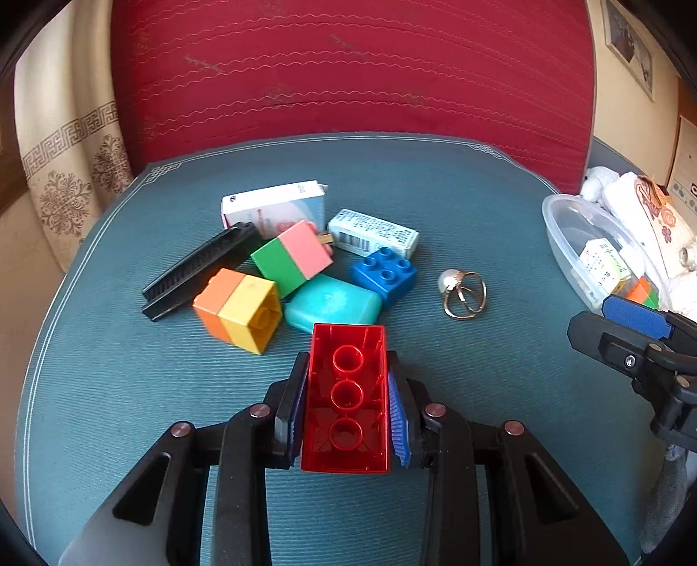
Operator: At what distance from the camera does the point at (559, 357) appear? A rough figure will do.
Robot: Approx. 14 centimetres
Operator: does the point at (344, 397) sit further than 16 centimetres away from the lens
Robot: No
Operator: Please identify which of the point at (370, 483) and the point at (127, 275) is nearest the camera.
Robot: The point at (370, 483)
